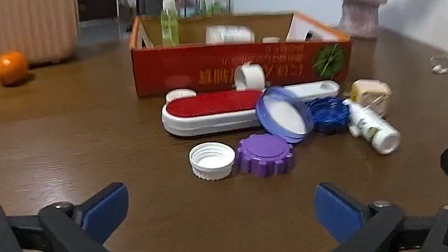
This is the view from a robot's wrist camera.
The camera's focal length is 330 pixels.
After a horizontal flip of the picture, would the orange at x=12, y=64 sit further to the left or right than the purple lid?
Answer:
Right
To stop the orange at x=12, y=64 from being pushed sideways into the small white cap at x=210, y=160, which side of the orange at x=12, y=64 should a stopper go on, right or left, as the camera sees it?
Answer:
Right
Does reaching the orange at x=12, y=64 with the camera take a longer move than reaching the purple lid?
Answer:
Yes
